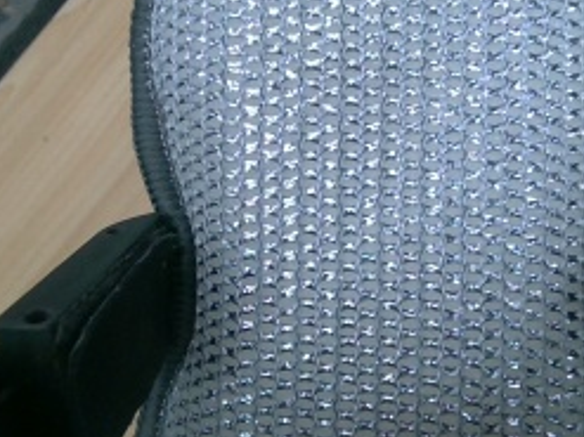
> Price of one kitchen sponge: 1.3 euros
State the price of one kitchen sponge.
1.3 euros
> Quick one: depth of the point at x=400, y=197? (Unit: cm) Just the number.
8.1
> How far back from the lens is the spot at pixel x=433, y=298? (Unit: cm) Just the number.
8.0
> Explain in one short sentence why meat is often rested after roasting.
Resting helps the meat keep its juices when it is cut.
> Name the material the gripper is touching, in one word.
Fabric
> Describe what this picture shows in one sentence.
A shiny, silvery mesh item with a dark stitched border fills most of the view, with a black gripper part at its left edge and a light wood-like surface behind.
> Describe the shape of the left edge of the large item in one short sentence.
It is curved, dipping inward like a waist.
